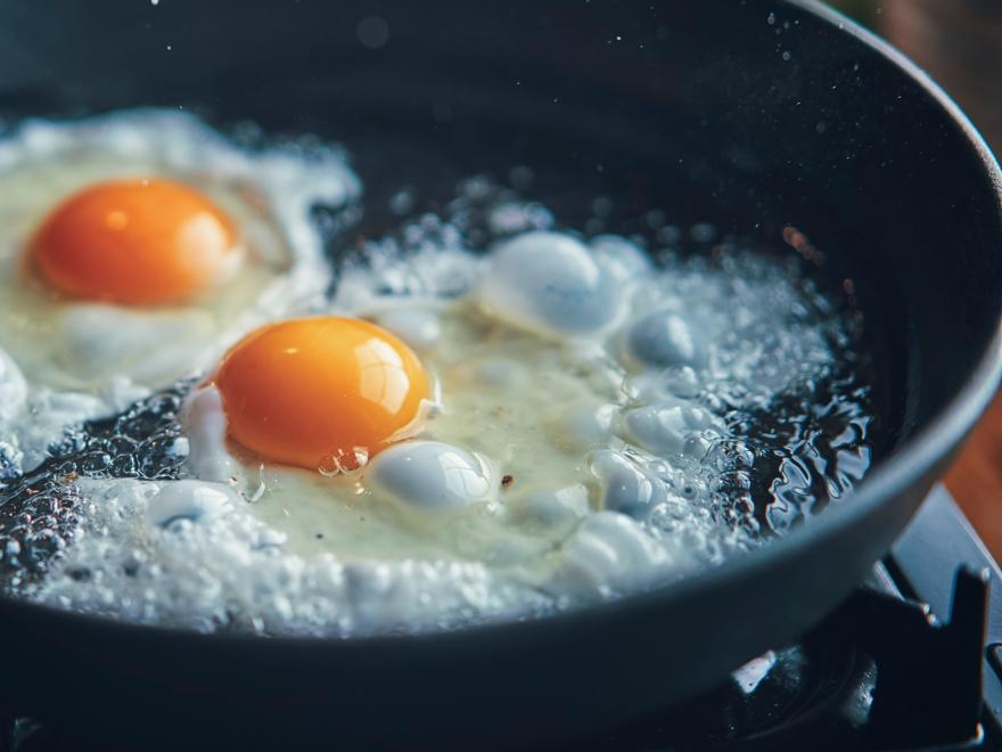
<question>Taking depth into account, what's the distance between the orange egg yolk at (320,389) and the egg white at (37,325) (millimeters)?</question>
<answer>The estimated distance from the egg white at (37,325) to the orange egg yolk at (320,389) is 65 millimeters.</answer>
<question>Taking depth into account, what's the distance between the spot at (656,258) and the fried egg at (446,447) (millimeters)?</question>
<answer>The estimated distance from the fried egg at (446,447) to the spot at (656,258) is 74 millimeters.</answer>
<question>Taking depth into account, what's the distance between the spot at (210,240) and the spot at (854,288) (millimeters)?</question>
<answer>The estimated distance from the spot at (854,288) to the spot at (210,240) is 122 millimeters.</answer>
<question>What's the distance from my viewpoint to the egg white at (37,325) (millimeters)?</question>
<answer>The egg white at (37,325) lies at roughly 404 millimeters from the camera.</answer>
<question>i need the depth for the spot at (238,491)
(Unit: millimeters)</question>
<answer>From the viewpoint of this photo, the spot at (238,491) is 361 millimeters away.</answer>
<question>what depth is the orange egg yolk at (320,389) at
(Unit: millimeters)</question>
<answer>The camera sees the orange egg yolk at (320,389) at a depth of 367 millimeters.</answer>
<question>Check: the fried egg at (446,447) nearer than 500 millimeters to camera? Answer yes or no.</question>
<answer>yes</answer>
